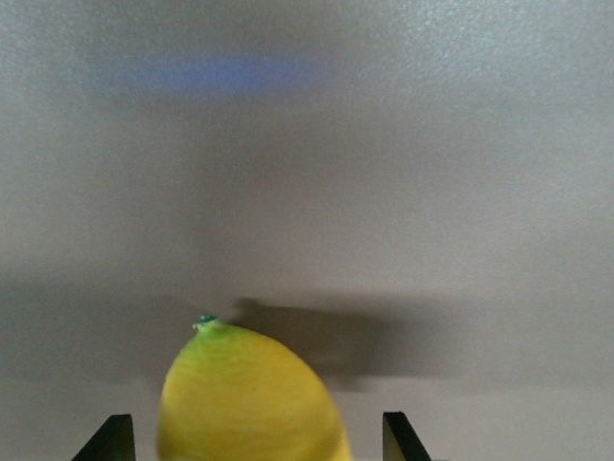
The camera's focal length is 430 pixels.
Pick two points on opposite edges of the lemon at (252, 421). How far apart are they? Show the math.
Physical span ≈ 6.2 cm
Edge pixels: (159, 421), (342, 421)
Span in the image = 342 - 159 = 183 px
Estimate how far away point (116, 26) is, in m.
0.117
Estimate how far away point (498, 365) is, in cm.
16.4
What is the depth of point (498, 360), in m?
0.163
